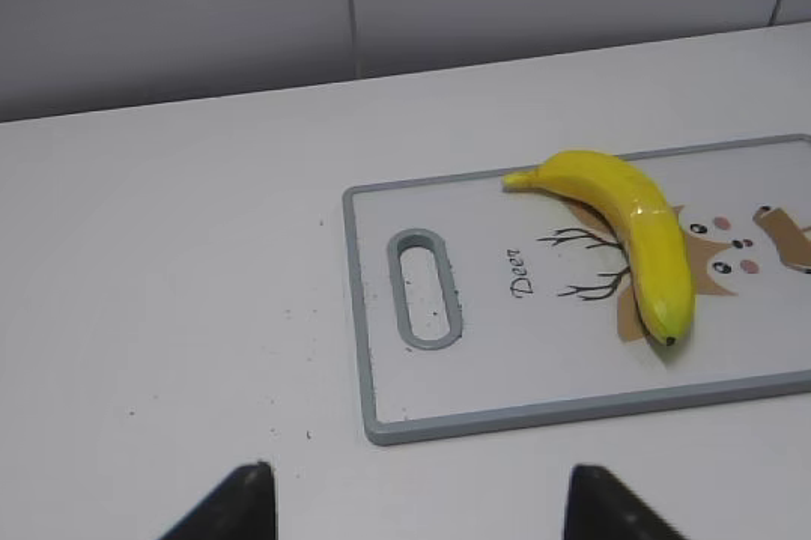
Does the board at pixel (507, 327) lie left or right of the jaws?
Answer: Right
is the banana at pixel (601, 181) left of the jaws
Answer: No
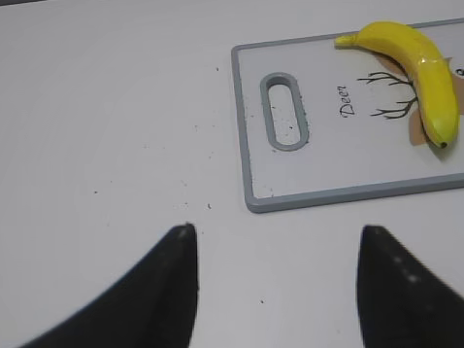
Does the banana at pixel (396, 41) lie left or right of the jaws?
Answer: Right
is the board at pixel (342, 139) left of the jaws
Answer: No
